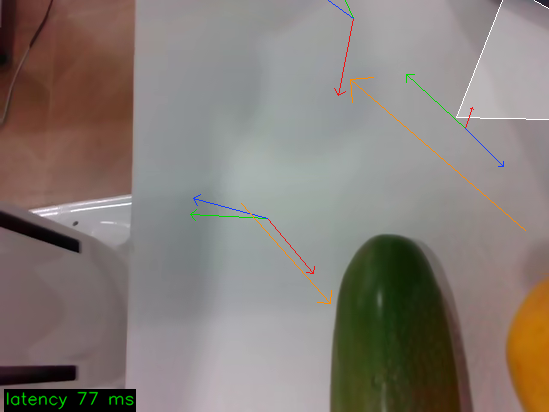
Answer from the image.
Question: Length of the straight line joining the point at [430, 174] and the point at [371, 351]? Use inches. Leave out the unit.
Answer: 3.4

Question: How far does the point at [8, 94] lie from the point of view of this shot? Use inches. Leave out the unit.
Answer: 57.7

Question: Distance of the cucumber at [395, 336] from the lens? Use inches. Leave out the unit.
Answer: 7.3

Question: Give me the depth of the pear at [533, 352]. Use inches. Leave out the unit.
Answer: 6.8

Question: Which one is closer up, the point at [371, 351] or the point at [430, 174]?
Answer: point at [371, 351]

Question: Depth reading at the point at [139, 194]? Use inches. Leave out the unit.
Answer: 10.4

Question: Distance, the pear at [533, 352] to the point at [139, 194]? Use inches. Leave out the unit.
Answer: 7.4

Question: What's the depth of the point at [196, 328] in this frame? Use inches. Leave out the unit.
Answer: 9.4

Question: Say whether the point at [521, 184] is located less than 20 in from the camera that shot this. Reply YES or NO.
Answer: YES

